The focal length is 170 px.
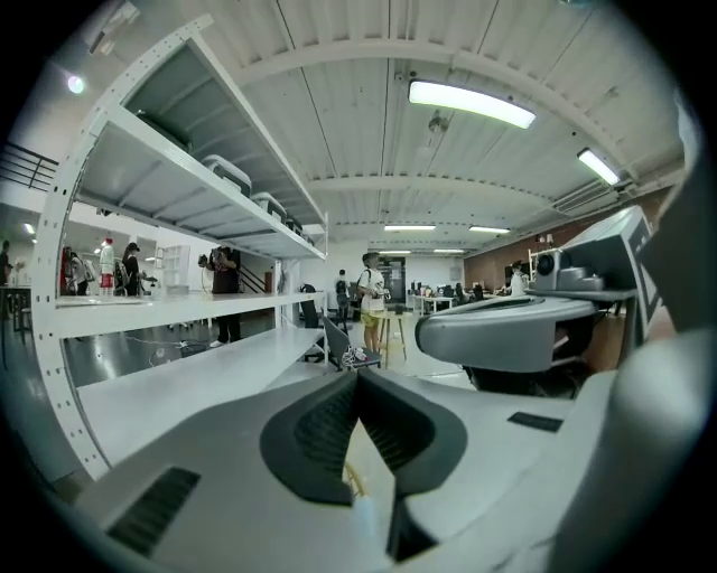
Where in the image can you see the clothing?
[370, 515]

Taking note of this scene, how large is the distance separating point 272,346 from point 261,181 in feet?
4.130

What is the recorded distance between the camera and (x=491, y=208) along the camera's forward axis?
3.263 m

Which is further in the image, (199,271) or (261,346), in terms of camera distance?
(199,271)

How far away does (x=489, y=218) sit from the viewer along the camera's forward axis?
3.815m

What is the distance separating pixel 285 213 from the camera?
110.6cm

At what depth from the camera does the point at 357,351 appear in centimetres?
150.9

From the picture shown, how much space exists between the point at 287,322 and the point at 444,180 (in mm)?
3265

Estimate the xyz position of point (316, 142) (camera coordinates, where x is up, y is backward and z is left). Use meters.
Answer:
(1.774, -1.750, 0.510)

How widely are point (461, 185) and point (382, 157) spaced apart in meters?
1.488

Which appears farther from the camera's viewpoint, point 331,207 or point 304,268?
point 304,268

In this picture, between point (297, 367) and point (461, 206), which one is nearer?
point (297, 367)

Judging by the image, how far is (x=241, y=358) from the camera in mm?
883

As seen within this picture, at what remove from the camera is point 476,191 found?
242.2 centimetres

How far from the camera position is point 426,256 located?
229.93 inches

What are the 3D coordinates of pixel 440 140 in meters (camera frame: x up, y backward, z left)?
(1.813, -1.641, -1.070)

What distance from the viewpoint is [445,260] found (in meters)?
5.821

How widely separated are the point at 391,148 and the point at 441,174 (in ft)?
3.442
